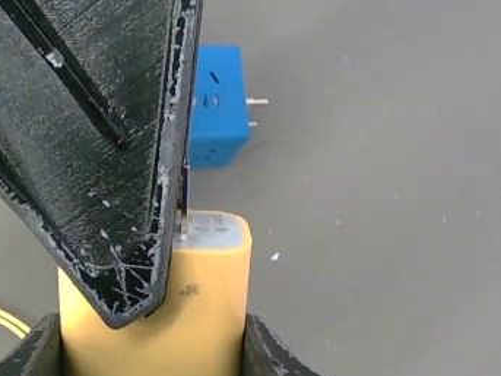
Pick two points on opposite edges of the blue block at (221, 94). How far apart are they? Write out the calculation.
Physical span ≈ 7.4 cm
Endpoints: (221, 44), (221, 166)
Span in pixels = 166 − 44 = 122 px
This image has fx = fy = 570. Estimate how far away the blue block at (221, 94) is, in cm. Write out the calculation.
Distance from the camera = focal length × physical span ÷ span in pixels = 570 × 7.4 ÷ 122 = 34.6 cm
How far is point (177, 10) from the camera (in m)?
0.092
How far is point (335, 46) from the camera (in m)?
0.415
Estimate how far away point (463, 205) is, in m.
0.409
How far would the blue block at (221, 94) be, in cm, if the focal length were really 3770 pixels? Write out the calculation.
Distance from the camera = focal length × physical span ÷ span in pixels = 3770 × 7.4 ÷ 122 = 228.7 cm
